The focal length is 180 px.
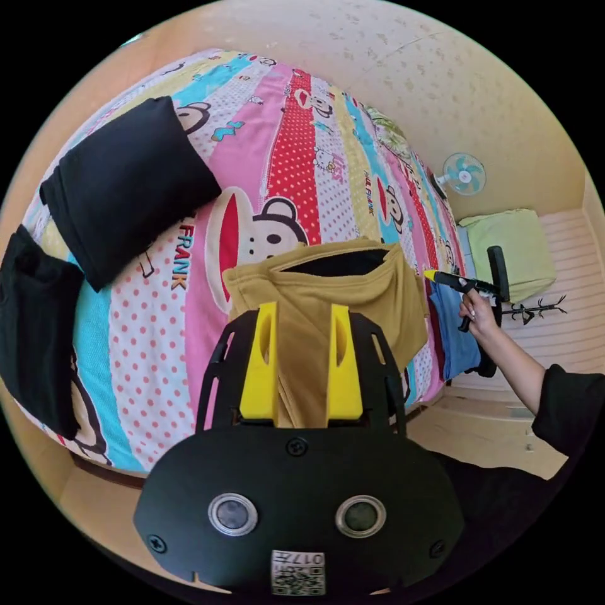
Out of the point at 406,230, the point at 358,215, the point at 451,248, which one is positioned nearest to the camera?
the point at 358,215

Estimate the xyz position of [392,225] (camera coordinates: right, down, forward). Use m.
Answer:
(0.258, -0.238, 0.450)

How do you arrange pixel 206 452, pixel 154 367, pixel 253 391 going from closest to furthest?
pixel 206 452 < pixel 253 391 < pixel 154 367

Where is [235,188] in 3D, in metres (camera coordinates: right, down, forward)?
(-0.108, -0.186, 0.229)

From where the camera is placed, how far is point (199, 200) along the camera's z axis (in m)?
0.188

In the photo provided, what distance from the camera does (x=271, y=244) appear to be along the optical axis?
0.828 ft

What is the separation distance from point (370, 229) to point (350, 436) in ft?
1.390

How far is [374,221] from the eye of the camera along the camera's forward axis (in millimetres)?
395

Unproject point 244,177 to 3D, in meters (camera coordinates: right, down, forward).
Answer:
(-0.100, -0.215, 0.237)

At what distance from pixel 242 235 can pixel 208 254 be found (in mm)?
56

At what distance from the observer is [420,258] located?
523 millimetres

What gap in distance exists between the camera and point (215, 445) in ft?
0.144

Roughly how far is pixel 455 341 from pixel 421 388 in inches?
7.86

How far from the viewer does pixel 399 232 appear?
0.470 m

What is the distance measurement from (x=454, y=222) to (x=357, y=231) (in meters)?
1.303

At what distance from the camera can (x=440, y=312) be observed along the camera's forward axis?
1.545 feet

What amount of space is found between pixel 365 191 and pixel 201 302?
0.460 meters

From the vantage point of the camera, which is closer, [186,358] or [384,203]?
[186,358]

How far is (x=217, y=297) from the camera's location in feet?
0.687

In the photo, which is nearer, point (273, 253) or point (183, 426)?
point (183, 426)

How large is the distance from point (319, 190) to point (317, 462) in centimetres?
38.8

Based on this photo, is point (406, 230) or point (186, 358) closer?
point (186, 358)

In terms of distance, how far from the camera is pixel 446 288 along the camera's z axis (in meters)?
0.505
